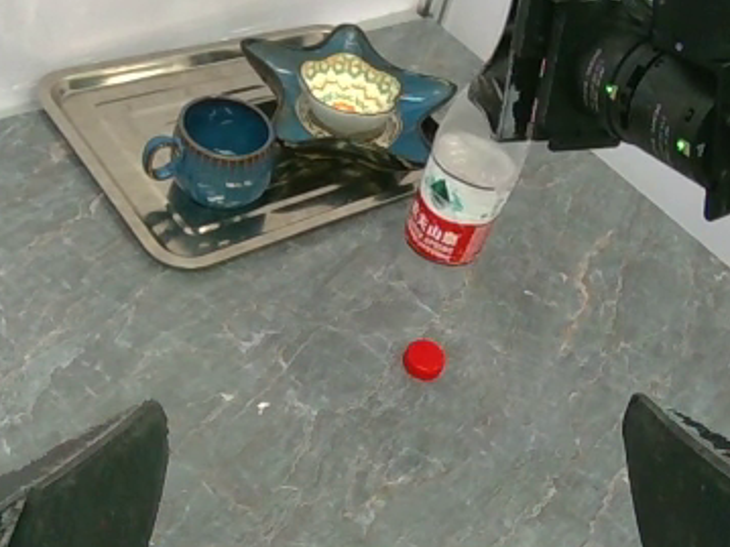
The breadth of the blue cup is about 8.1 centimeters.
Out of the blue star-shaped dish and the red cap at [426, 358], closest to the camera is the red cap.
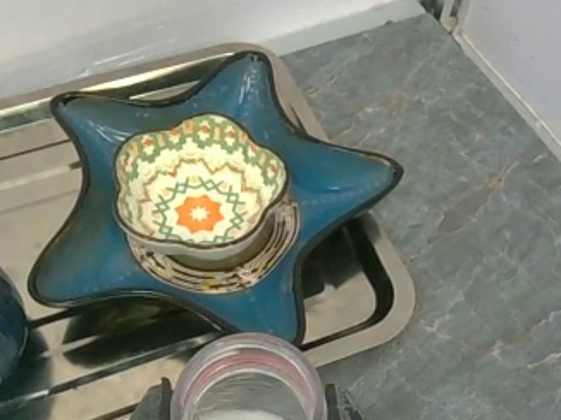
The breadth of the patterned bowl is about 9.4 centimeters.
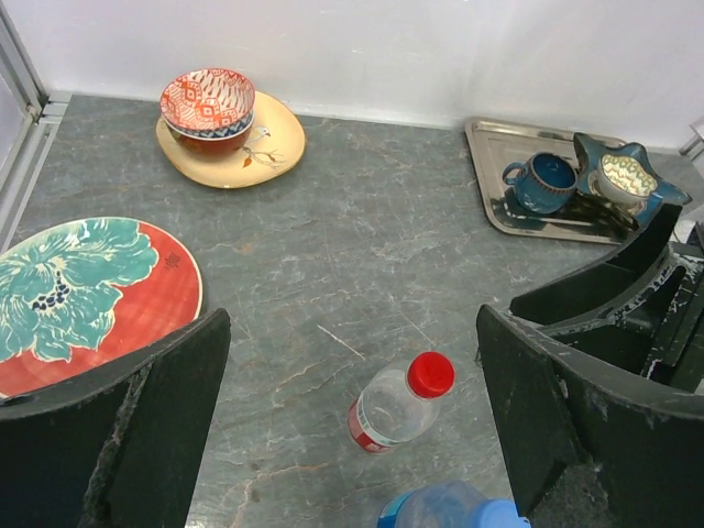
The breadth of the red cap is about 3.2 centimeters.
